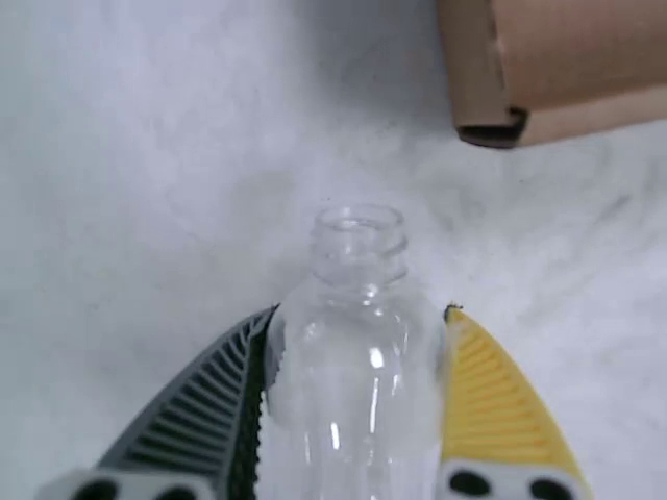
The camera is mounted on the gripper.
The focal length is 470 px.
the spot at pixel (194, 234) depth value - 15.0 centimeters
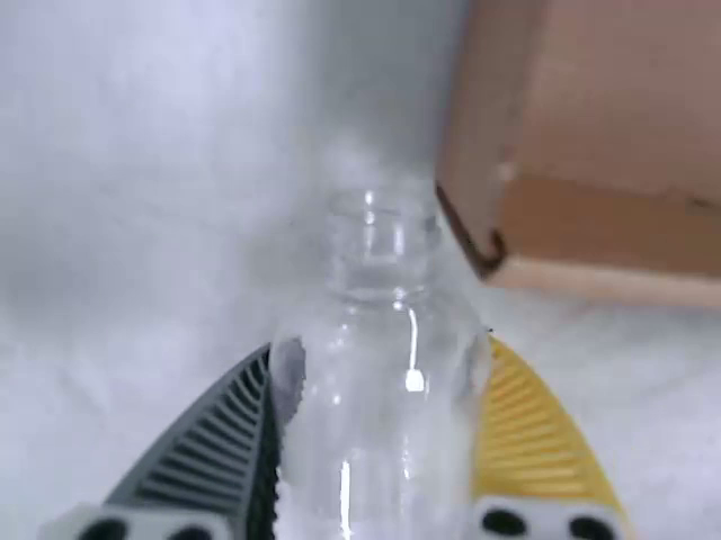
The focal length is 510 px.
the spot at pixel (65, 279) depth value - 13.6 centimeters
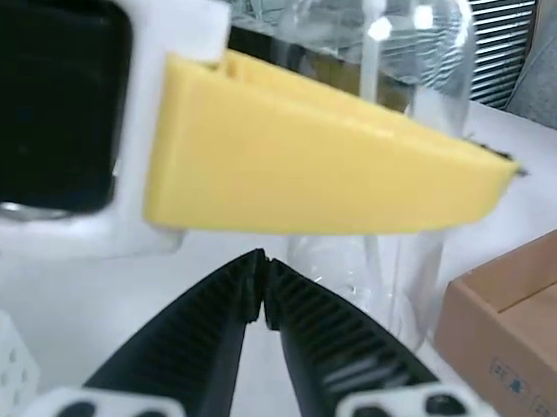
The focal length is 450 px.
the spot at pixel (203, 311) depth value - 10.7 centimeters
